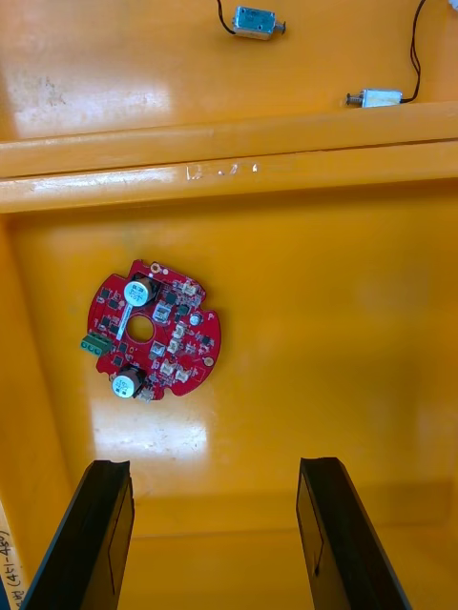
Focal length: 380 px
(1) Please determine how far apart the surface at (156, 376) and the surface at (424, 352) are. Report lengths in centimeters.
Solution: 18.3 cm
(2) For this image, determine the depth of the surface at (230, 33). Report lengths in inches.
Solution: 8.1 in
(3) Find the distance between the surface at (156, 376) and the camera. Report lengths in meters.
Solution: 0.251 m
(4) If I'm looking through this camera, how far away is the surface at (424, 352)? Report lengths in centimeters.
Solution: 25.5 cm
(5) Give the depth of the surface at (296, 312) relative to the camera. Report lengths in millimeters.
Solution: 249 mm
